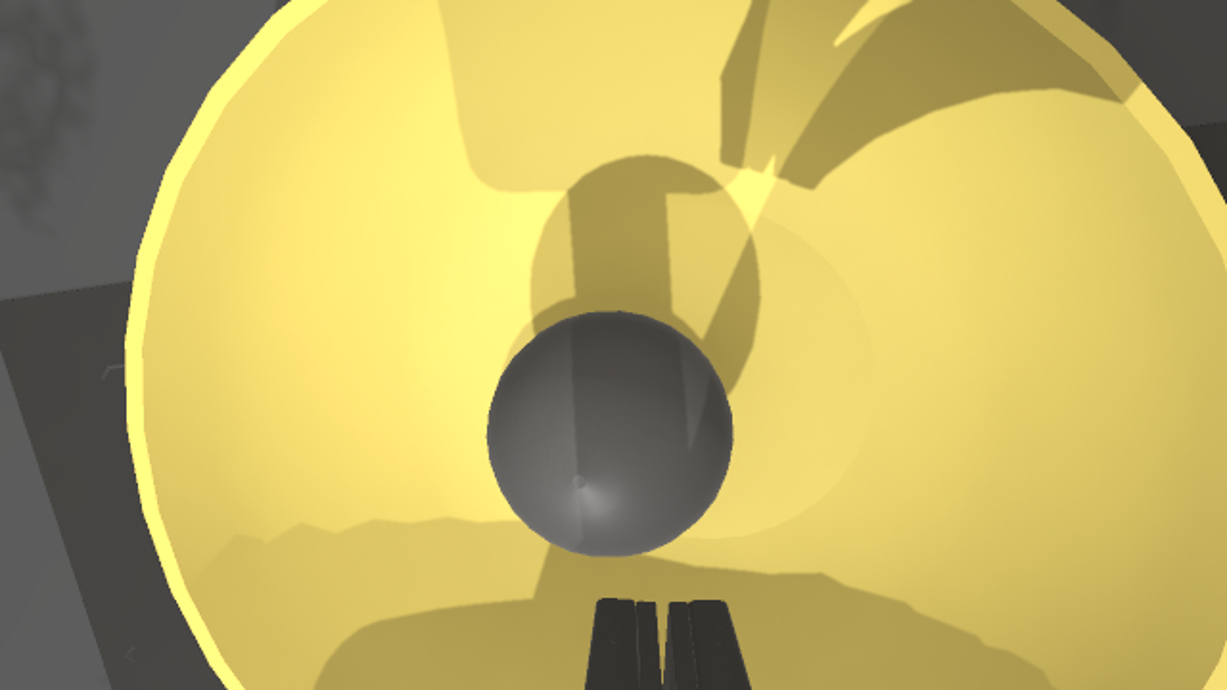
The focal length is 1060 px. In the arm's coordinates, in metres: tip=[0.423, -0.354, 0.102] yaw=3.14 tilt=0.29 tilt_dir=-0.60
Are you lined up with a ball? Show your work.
Ball: at (610, 434)
Going straight down, the gripper lands at: (709, 505)
Error right in the picture ~ -0.014 m
Error up in the picture ~ 0.017 m
Picture right, in the arm's axes = (cos(yaw), sin(yaw)) = (cos(3.14), sin(3.14)) = (-1.000, 0.002)
Picture up, in the arm's axes = (-sin(yaw), cos(yaw)) = (-0.002, -1.000)
Move = error right * picture right + error up * picture up = -0.014 * (-1.000, 0.002) + 0.017 * (-0.002, -1.000) = (0.014, -0.017) m
New position = tip + move = (0.423, -0.354) + (0.014, -0.017) = (0.437, -0.371) m
Length of the move = sqrt(0.014**2 + (-0.017)**2) = 0.022 m
Lined up (within 0.02 m)? 0.022 >= 0.02, so no
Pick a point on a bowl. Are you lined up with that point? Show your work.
Bowl: at (762, 198)
Going straight down, the gripper lands at: (709, 505)
Error right in the picture ~ 0.003 m
Error up in the picture ~ 0.049 m
Picture right, in the arm's axes = (cos(yaw), sin(yaw)) = (cos(3.14), sin(3.14)) = (-1.000, 0.002)
Picture up, in the arm's axes = (-sin(yaw), cos(yaw)) = (-0.002, -1.000)
Move = error right * picture right + error up * picture up = 0.003 * (-1.000, 0.002) + 0.049 * (-0.002, -1.000) = (-0.003, -0.049) m
New position = tip + move = (0.423, -0.354) + (-0.003, -0.049) = (0.420, -0.403) m
Length of the move = sqrt((-0.003)**2 + (-0.049)**2) = 0.049 m
Lined up (within 0.02 m)? 0.049 >= 0.02, so no
